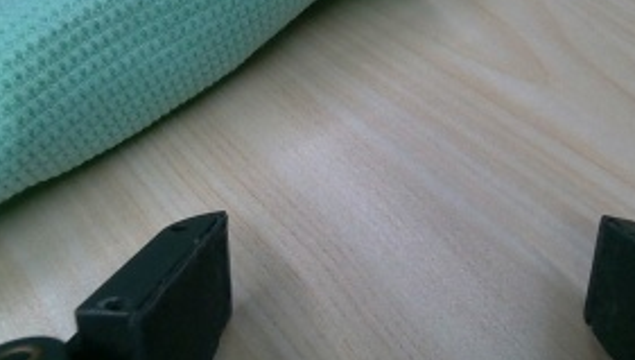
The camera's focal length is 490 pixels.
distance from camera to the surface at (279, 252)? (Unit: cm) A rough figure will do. Around 11 centimetres.
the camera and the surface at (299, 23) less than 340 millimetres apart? yes
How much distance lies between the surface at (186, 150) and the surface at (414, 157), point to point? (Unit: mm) It comes to 57 millimetres.
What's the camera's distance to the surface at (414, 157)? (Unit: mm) Roughly 121 millimetres.
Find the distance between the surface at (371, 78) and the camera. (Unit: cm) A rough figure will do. I'd say 14 centimetres.
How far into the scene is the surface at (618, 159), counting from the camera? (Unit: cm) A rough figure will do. The surface at (618, 159) sits about 12 centimetres away.
